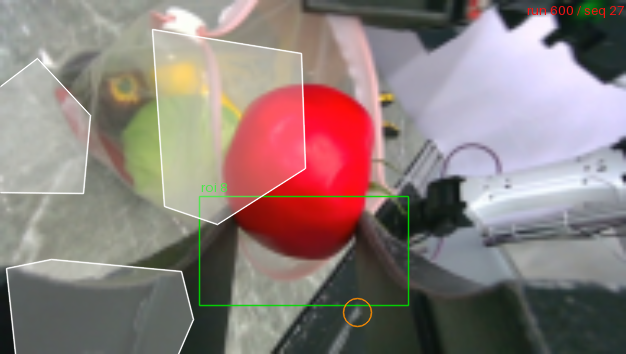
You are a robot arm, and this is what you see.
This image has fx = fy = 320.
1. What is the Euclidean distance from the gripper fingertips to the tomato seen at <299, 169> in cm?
About 3.9 cm
